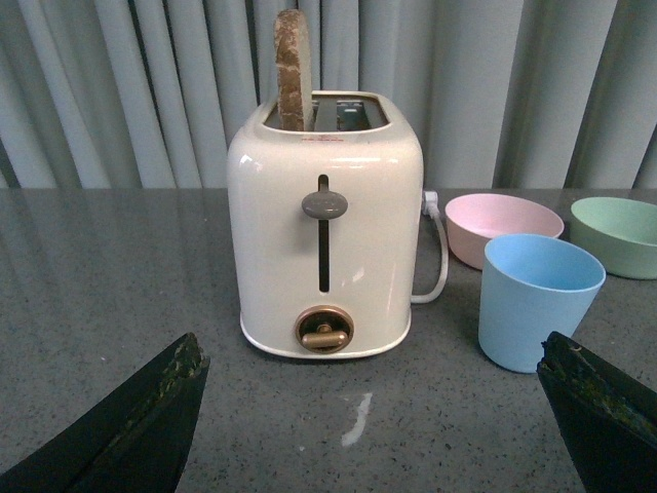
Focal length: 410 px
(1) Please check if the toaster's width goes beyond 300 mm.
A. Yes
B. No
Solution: B. No
